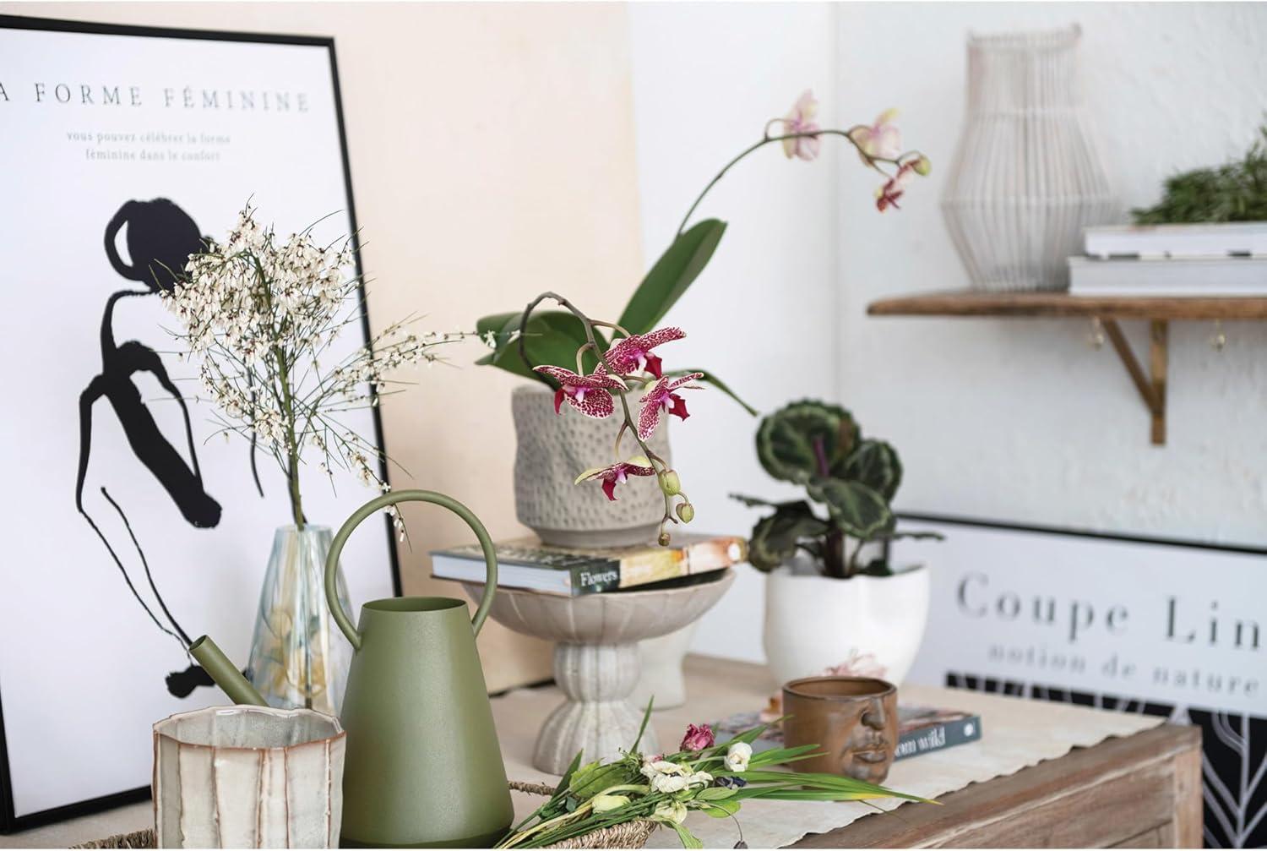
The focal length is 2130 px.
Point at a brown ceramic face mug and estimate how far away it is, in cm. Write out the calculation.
Pixel: (843, 724)
Edge pixels: (783, 696), (894, 749)
Apparent span = √((894 - 783)² + (749 - 696)²) = 123 px
Physical span ≈ 9.9 cm
Distance from the camera = focal length · physical span / apparent span = 2130 · 9.9 / 123 = 171.4 cm
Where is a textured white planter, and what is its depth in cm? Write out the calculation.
Pixel: (843, 620)
Edge pixels: (765, 624), (927, 615)
Apparent span = √((927 - 765)² + (624 - 615)²) = 162 px
Physical span ≈ 15.3 cm
Distance from the camera = focal length · physical span / apparent span = 2130 · 15.3 / 162 = 201.2 cm
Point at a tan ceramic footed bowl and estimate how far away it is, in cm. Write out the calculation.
Pixel: (597, 657)
Edge pixels: (534, 764), (726, 569)
Apparent span = √((726 - 534)² + (764 - 569)²) = 274 px
Physical span ≈ 22.7 cm
Distance from the camera = focal length · physical span / apparent span = 2130 · 22.7 / 274 = 176.5 cm
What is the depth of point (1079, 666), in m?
2.544
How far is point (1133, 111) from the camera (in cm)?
247.4
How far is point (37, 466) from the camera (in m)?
1.723
